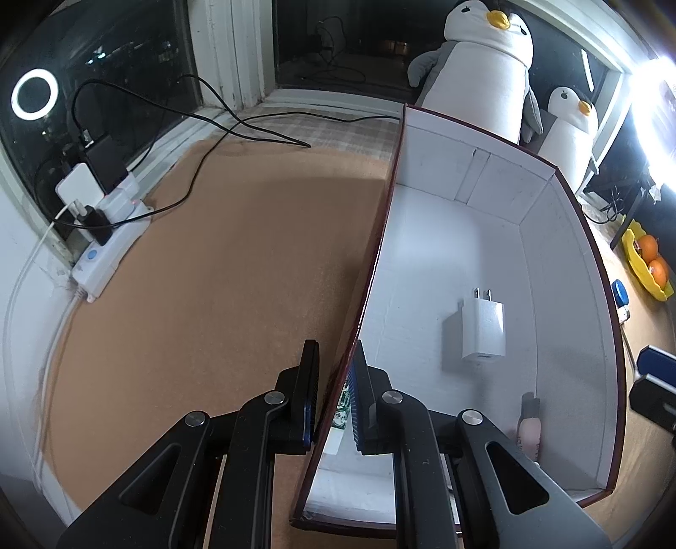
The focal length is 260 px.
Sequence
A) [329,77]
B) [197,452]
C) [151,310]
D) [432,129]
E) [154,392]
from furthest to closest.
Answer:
1. [329,77]
2. [432,129]
3. [151,310]
4. [154,392]
5. [197,452]

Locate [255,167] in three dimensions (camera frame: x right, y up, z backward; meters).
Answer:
(-0.100, 0.145, -0.301)

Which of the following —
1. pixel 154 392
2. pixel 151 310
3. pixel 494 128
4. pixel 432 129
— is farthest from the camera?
pixel 494 128

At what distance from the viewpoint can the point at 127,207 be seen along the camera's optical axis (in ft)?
0.703

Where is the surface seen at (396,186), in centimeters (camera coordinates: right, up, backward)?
(7.4, 11.1, -28.6)

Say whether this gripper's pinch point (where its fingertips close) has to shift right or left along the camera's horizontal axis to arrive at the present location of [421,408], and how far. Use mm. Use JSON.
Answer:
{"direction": "right", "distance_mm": 27}

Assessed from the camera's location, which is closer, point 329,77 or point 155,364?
point 155,364

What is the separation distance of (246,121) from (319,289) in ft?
1.209

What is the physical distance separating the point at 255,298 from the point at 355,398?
0.487 ft

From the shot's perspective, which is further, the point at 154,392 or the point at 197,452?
the point at 154,392

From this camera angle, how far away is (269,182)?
0.284 m

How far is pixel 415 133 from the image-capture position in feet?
0.750

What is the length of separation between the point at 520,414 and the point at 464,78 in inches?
15.33

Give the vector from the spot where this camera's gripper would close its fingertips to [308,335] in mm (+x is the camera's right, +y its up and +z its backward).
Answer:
(-19, -7, -63)

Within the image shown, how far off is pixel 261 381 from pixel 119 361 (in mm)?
141

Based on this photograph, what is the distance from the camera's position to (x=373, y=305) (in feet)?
0.678

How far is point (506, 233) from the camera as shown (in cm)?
26.3

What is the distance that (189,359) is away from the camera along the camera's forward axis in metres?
0.177

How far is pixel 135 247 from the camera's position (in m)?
0.232

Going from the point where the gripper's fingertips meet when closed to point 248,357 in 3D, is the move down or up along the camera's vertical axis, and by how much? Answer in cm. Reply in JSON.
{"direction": "down", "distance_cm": 2.3}

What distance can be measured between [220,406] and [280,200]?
0.210 m

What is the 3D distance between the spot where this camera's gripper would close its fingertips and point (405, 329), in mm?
88

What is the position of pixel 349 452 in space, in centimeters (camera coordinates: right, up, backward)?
(1.0, -11.6, -14.9)

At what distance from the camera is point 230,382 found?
171 mm

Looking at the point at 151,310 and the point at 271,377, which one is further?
the point at 151,310

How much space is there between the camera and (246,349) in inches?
7.29

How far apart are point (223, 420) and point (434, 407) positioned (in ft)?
0.503
